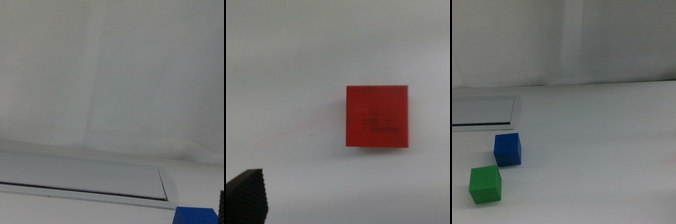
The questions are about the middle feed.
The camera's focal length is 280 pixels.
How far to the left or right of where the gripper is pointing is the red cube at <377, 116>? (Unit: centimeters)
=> right by 0.8
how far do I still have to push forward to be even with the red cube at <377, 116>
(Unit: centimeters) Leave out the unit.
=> 11.5
